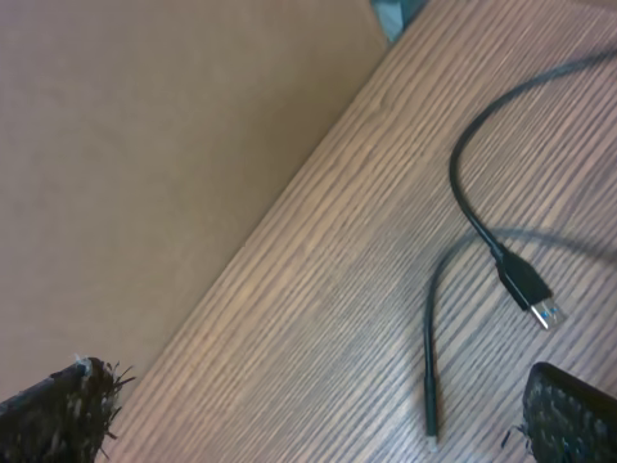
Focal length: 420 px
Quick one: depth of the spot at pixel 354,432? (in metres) 0.238
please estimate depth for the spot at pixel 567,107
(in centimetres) 23.1
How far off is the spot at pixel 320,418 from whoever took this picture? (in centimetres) 25.1
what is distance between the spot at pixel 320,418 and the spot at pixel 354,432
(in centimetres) 2.3
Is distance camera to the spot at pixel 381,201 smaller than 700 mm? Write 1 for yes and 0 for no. 1
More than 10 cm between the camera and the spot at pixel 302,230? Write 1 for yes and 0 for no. 1
